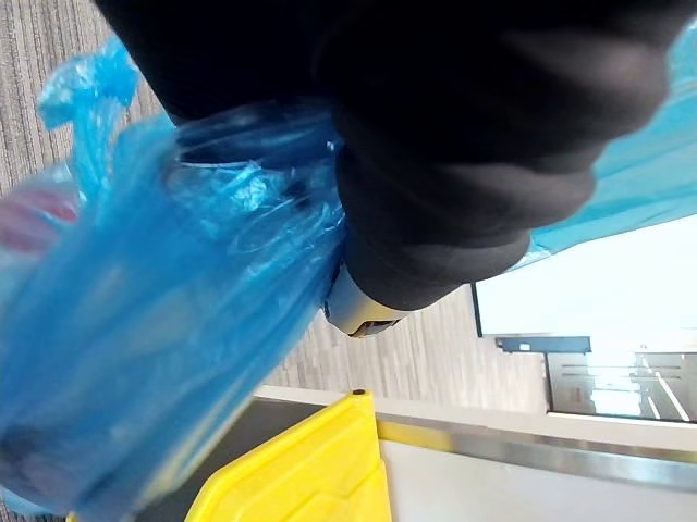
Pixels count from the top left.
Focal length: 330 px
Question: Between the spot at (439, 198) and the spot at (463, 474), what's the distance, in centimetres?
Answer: 51.3 cm.

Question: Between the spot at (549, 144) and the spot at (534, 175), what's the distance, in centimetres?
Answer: 1.0 cm.

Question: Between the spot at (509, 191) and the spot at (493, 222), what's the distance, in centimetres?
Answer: 1.0 cm.

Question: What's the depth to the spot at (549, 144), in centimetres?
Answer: 6.1 cm.

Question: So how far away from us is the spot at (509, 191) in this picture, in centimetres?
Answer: 7.2 cm.

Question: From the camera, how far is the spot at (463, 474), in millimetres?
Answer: 467 mm.

